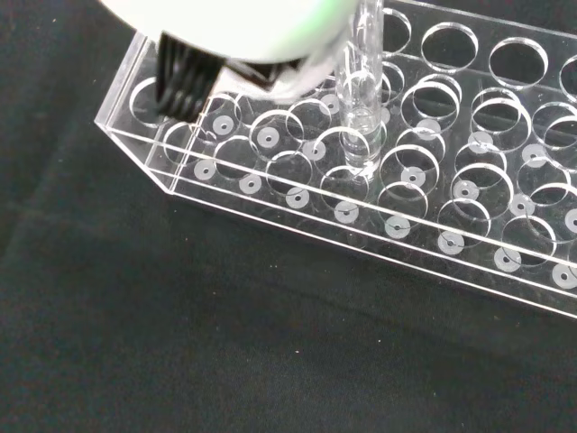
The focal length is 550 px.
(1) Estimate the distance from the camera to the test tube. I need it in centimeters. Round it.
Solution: About 20 cm.
